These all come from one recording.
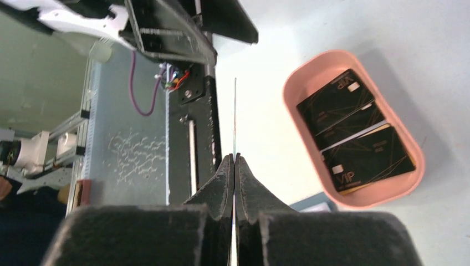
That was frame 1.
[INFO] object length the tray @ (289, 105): 7.5 in.
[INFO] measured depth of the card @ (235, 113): 16.6 in.
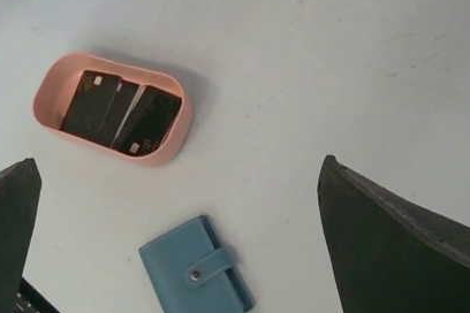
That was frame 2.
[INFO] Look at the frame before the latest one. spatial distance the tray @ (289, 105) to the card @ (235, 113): 4.8 in.
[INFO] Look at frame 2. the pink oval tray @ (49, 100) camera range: 23.9 in.
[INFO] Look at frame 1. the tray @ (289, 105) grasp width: 4.2 in.
